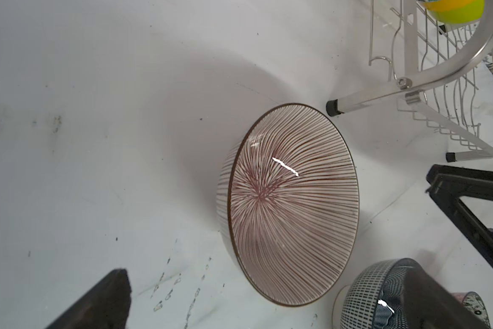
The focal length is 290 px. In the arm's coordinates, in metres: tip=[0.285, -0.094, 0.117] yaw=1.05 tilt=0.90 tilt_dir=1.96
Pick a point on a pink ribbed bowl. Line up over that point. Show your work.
Pink ribbed bowl: at (289, 202)
Where the gripper would land: (157, 243)
Gap right in the image ≈ 0.096 m
Gap up in the image ≈ 0.020 m
Image right, in the arm's axes = (cos(yaw), sin(yaw)) = (cos(1.05), sin(1.05)) = (0.498, 0.867)
Image up, in the arm's axes = (-sin(yaw), cos(yaw)) = (-0.867, 0.498)
Move = gap right × image right + gap up × image up = 0.096 × (0.498, 0.867) + 0.020 × (-0.867, 0.498) = (0.030, 0.093) m
Goal = tip + move = (0.285, -0.094) + (0.030, 0.093) = (0.315, -0.001) m
Distance to move = √(0.030² + 0.093²) = 0.098 m
Lined up to begin with (within 0.02 m)? 0.098 ≥ 0.02, so no
